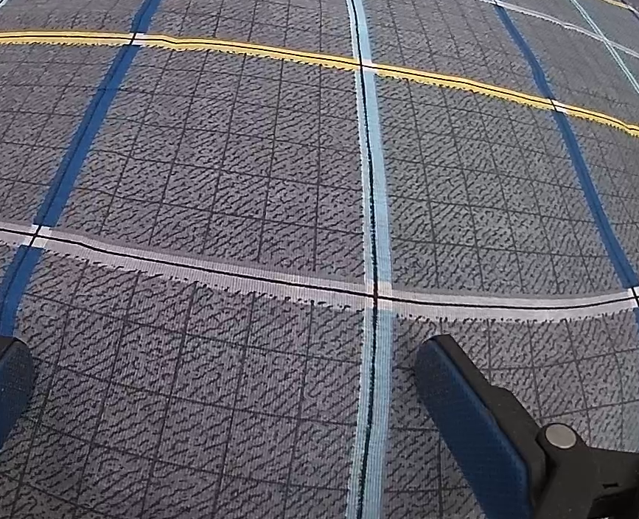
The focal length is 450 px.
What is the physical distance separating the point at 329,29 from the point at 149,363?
0.173m

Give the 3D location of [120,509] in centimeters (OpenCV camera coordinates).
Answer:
(-4.4, 6.2, 9.0)

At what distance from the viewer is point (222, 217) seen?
136mm

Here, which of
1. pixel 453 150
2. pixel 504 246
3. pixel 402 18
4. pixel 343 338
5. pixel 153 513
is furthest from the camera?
pixel 402 18

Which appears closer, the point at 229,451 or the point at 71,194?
the point at 229,451

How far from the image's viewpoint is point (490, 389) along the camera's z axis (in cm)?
9.0

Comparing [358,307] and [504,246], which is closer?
[358,307]

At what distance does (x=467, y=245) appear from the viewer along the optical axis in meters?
0.147

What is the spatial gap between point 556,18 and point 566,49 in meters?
0.049

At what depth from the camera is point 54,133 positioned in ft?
0.467

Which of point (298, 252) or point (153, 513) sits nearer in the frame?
point (153, 513)

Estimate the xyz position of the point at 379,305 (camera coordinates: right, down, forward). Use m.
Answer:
(0.018, 0.013, 0.130)

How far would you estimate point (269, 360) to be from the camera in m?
0.117

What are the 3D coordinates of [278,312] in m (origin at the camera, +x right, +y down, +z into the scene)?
(-0.011, 0.014, 0.124)

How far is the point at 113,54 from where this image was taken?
0.555 feet

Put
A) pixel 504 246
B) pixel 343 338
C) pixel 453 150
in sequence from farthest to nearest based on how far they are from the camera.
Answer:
1. pixel 453 150
2. pixel 504 246
3. pixel 343 338

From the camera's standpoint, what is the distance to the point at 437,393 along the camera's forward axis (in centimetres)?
10.7

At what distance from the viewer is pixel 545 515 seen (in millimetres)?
55

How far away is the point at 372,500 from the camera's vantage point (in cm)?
10.2

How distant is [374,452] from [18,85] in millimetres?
194

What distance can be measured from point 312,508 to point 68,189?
12.1 cm

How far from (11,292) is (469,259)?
14.2 cm

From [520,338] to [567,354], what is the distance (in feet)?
0.066
